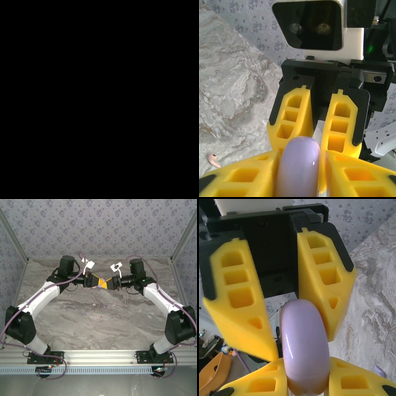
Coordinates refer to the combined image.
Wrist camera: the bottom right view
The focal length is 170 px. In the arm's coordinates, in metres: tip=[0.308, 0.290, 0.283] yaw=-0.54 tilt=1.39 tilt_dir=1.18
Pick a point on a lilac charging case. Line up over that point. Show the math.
Lilac charging case: at (304, 346)
Spot straight below the gripper: (307, 367)
Gap right in the image ≈ 0.020 m
Gap up in the image ≈ -0.009 m (measured in the arm's xy plane; from this camera angle, the point appears above the landing spot)
Image right, in the arm's axes = (cos(yaw), sin(yaw)) = (cos(-0.54), sin(-0.54)) = (0.858, -0.514)
Image up, in the arm's axes = (-sin(yaw), cos(yaw)) = (0.514, 0.858)
Move = gap right × image right + gap up × image up = 0.020 × (0.858, -0.514) + (-0.009) × (0.514, 0.858) = (0.013, -0.018) m
Goal = tip + move = (0.308, 0.290) + (0.013, -0.018) = (0.321, 0.272) m
Length of the move = √(0.013² + (-0.018)²) = 0.022 m
Lined up to begin with (within 0.02 m)? 0.022 ≥ 0.02, so no
